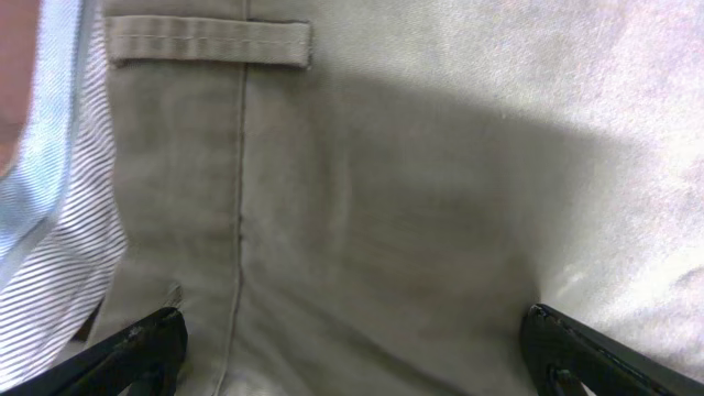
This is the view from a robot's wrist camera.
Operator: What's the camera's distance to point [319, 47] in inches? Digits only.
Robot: 3.8
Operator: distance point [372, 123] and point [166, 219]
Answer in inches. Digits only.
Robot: 2.5
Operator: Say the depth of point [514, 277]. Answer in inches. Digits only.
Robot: 3.8
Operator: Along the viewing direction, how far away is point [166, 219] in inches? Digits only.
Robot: 4.0
